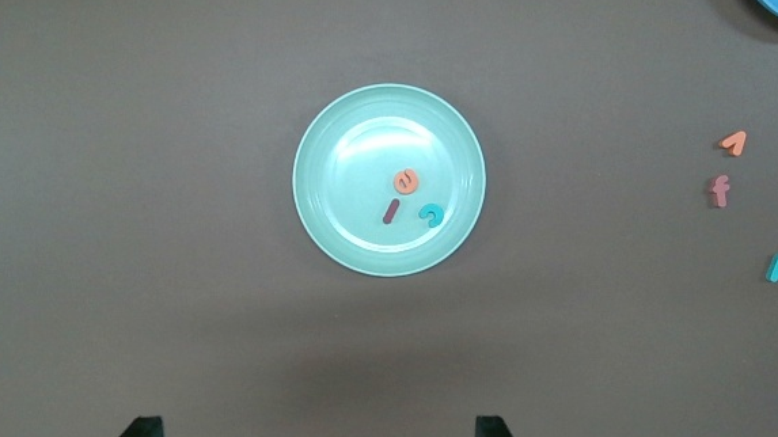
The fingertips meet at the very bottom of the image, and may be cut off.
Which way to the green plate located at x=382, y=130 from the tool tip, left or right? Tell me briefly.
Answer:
That's right.
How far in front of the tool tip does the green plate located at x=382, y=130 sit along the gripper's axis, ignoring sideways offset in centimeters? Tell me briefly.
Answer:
Roughly 40.2 cm ahead of the tips.
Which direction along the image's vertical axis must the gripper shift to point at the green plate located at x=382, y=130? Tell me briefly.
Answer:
It's up.
